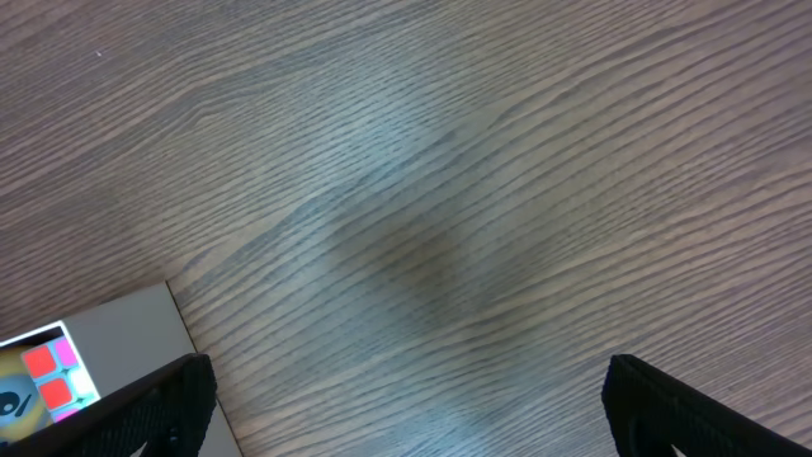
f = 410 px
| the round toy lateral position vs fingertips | Left: 23.3 centimetres |
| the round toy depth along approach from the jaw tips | 10.8 centimetres |
